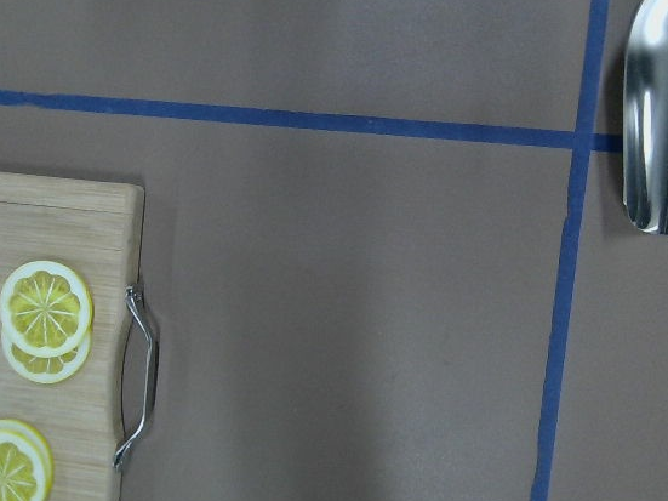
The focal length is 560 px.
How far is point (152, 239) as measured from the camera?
35.2cm

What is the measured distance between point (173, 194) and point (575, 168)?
0.791 feet

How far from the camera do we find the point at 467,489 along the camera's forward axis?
1.099ft

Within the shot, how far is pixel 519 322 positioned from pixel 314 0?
0.228 m

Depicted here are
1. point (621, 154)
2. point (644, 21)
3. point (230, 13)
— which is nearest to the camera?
point (644, 21)

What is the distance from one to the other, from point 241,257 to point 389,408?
129 mm

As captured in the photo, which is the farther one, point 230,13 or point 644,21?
point 230,13

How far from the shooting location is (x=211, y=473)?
35.1 cm

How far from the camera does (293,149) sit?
343mm

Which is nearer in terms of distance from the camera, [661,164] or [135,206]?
[661,164]

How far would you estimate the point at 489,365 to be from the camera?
33.3 cm

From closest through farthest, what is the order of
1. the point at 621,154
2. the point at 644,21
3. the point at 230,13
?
1. the point at 644,21
2. the point at 621,154
3. the point at 230,13

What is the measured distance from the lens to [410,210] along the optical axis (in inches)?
13.24

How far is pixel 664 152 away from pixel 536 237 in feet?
0.257

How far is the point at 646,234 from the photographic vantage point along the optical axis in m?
0.322

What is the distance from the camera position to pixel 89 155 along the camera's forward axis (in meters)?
0.356

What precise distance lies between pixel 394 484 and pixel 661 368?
170 millimetres

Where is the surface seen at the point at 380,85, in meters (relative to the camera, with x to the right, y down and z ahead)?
(0.027, -0.098, 0.337)

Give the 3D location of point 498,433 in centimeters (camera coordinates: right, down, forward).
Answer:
(9.8, 10.9, 33.3)

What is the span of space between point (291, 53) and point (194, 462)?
261 mm

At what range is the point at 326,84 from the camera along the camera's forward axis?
0.340 m

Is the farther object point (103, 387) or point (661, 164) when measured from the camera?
point (103, 387)

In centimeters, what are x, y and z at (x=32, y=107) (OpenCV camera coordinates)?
(-19.4, -9.2, 36.0)
